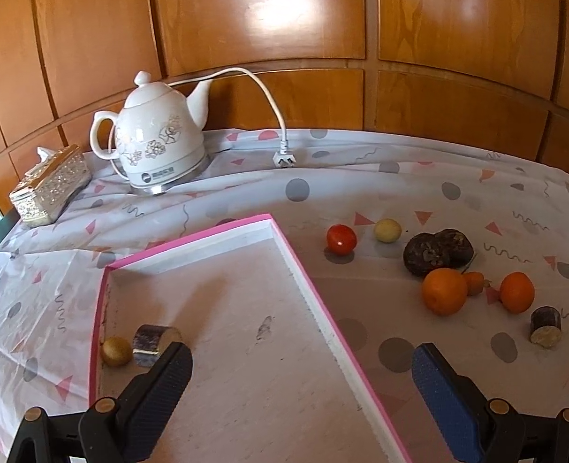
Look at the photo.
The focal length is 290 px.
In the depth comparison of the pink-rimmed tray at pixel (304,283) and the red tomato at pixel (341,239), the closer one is the pink-rimmed tray.
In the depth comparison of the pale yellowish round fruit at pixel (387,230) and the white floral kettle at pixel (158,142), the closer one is the pale yellowish round fruit.
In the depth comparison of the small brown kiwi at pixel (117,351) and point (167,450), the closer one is point (167,450).
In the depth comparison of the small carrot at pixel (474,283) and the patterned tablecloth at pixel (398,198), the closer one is the small carrot.
